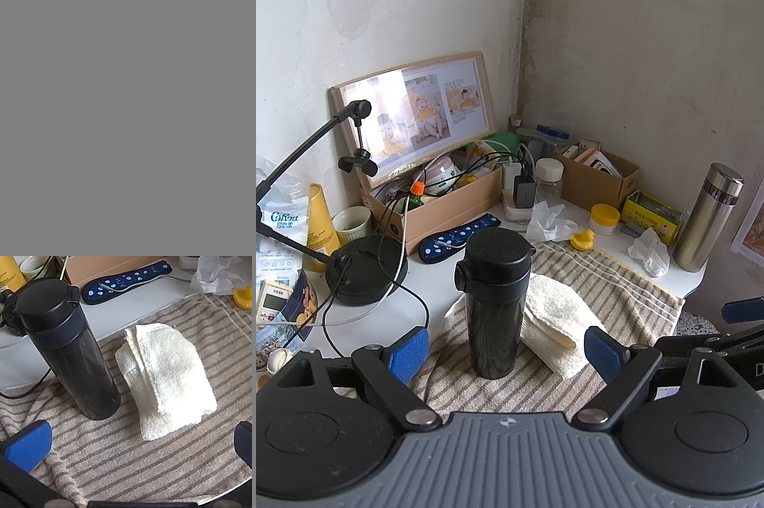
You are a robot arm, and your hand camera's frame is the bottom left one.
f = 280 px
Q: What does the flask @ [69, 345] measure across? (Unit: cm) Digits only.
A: 5.9
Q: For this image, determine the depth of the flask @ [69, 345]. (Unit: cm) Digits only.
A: 27.8
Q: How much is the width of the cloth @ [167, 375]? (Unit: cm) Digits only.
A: 10.9
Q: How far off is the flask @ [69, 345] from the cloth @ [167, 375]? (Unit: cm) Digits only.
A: 14.7
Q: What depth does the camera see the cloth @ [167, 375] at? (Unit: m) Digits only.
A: 0.375
